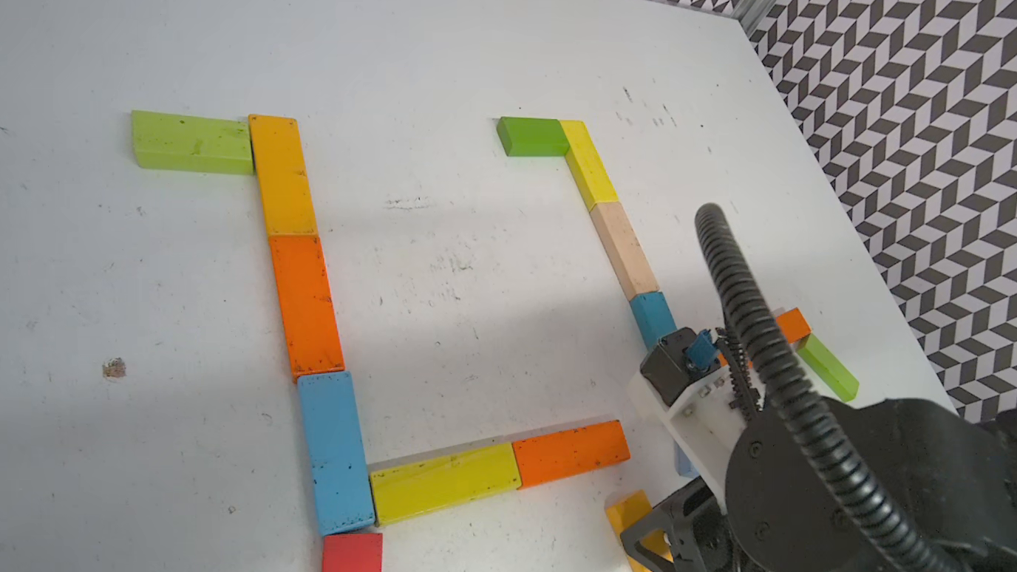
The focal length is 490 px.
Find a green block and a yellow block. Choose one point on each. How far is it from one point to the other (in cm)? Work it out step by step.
Green block: at (176, 143), depth ≈ 30.9 cm
Yellow block: at (432, 484), depth ≈ 30.0 cm
Gap in the image plane ≈ 25.5 cm
Depth gap = 30.9 − 30.0 = 0.9 cm
Total distance = √(gap in the image plane² + depth gap²) = √(25.5² + 0.9²) = 25.5 cm
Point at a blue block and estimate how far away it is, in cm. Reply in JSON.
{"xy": [329, 395], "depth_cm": 29.2}
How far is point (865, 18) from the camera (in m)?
0.683
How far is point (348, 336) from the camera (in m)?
0.324
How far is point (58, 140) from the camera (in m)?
0.293
